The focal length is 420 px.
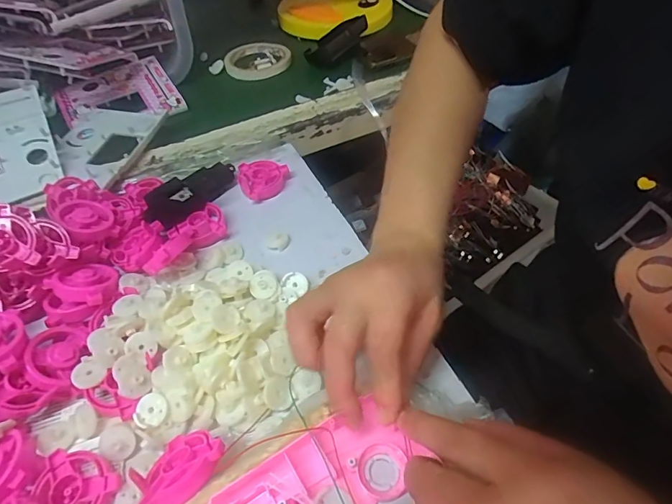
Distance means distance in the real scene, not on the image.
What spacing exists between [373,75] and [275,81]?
5.94 inches

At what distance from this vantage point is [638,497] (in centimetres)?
18.1

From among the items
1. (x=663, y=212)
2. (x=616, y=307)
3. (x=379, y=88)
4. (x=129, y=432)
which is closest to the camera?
(x=663, y=212)

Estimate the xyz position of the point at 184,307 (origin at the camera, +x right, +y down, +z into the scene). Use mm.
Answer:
(-124, 45, 342)

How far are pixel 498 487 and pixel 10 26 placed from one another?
675 mm

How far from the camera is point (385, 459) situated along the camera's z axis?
0.256 m

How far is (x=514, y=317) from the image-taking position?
0.398 meters

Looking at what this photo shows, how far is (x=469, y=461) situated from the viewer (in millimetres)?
200

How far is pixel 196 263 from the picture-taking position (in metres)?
0.396

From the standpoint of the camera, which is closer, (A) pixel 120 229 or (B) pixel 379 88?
(A) pixel 120 229

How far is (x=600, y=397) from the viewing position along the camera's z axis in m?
0.297

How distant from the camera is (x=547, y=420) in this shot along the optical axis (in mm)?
304

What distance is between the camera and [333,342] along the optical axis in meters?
0.253

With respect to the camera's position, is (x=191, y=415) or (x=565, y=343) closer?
(x=191, y=415)

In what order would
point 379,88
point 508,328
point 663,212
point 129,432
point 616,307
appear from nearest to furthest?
point 663,212, point 129,432, point 616,307, point 508,328, point 379,88

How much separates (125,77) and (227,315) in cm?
44.1

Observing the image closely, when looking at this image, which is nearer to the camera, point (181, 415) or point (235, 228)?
point (181, 415)

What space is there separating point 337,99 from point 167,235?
278mm

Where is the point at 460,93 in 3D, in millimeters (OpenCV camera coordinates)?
(106, -135, 357)

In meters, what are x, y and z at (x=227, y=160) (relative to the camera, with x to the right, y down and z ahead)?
(-0.123, -0.103, 0.475)

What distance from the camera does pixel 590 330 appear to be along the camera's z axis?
0.342 m

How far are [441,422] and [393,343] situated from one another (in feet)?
0.163

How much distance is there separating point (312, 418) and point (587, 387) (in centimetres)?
20.4
